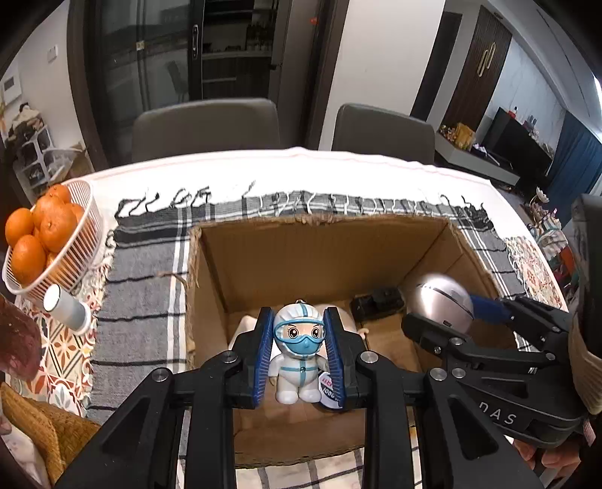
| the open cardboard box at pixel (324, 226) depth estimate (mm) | 167 |
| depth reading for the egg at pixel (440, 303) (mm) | 133 |
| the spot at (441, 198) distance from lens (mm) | 490 |
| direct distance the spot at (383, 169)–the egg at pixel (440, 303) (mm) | 472 |
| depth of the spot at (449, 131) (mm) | 1927 |
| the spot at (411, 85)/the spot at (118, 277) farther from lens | spot at (411, 85) |
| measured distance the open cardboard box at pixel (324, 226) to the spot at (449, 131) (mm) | 2810 |
